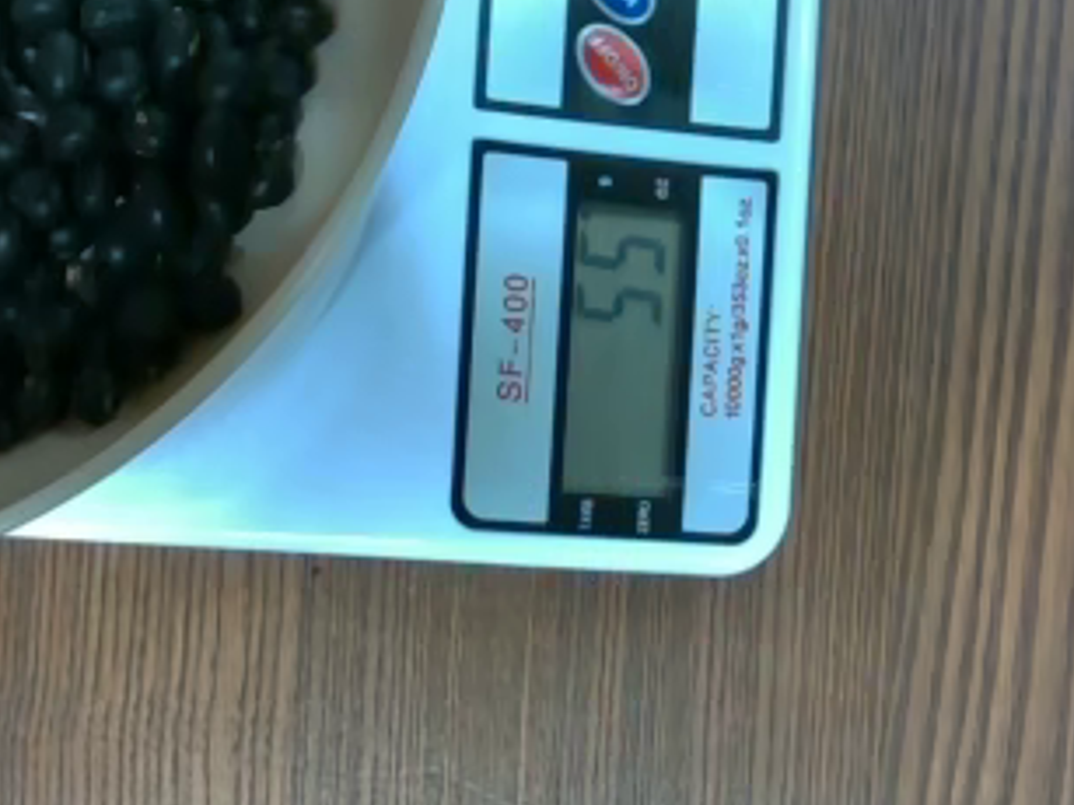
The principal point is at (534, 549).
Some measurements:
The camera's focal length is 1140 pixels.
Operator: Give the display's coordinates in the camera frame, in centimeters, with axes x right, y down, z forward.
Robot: 1.5, -1.7, 20.3
